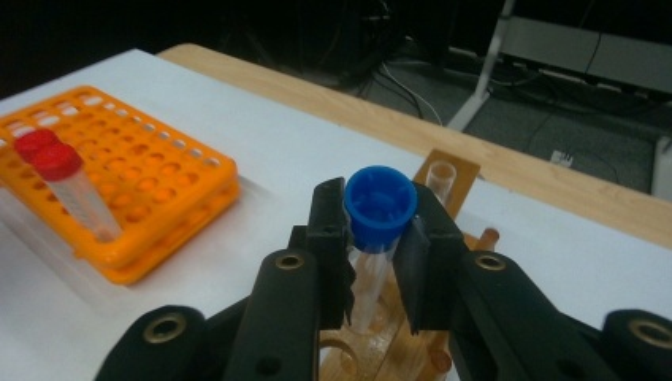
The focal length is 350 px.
> Would a person carrying the orange rack seen at [164, 180] over to the blue-capped tube seen at [381, 196] have to move it toward the right or the left side of the photo?
Right
> quick one: does the blue-capped tube seen at [381, 196] move right or left to get to the small red-capped tube seen at [57, 162]?
Left
> Destination is the small red-capped tube seen at [57, 162]. Moving the orange rack seen at [164, 180] there: closer to the camera or farther from the camera?
Closer
